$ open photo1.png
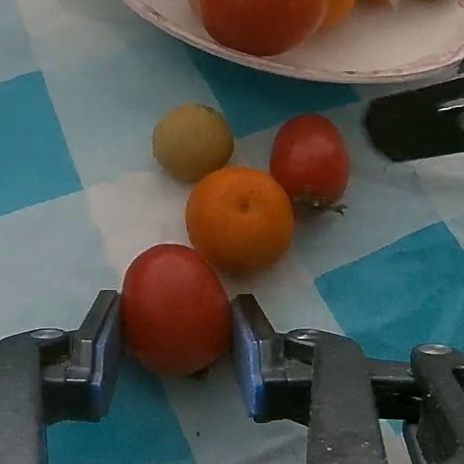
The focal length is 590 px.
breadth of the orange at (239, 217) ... 31mm.
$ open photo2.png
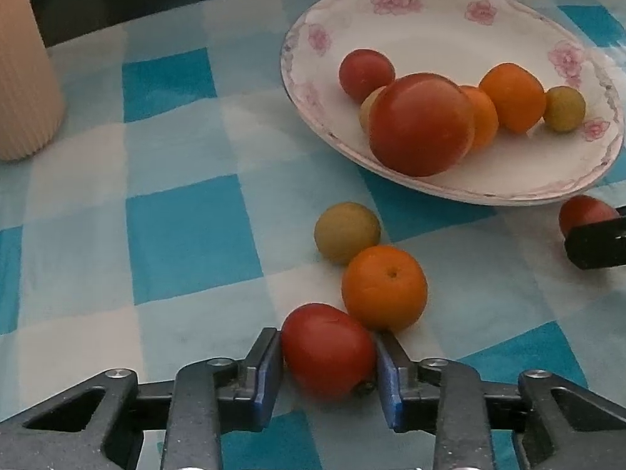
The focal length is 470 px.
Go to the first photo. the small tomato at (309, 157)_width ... 26mm.
